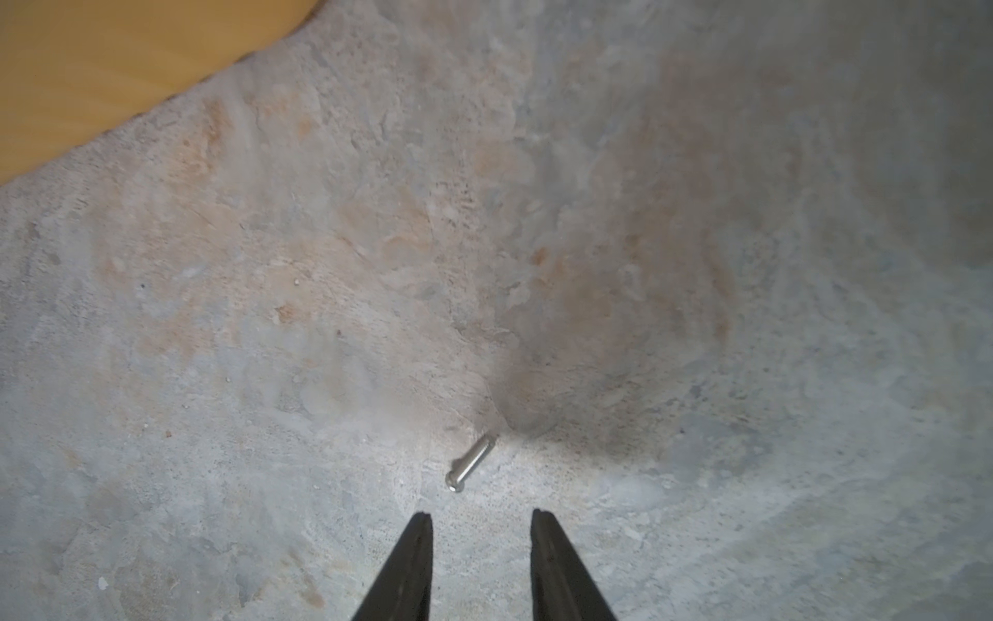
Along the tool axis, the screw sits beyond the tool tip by 31 millimeters.
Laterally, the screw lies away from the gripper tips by 8 millimeters to the left.
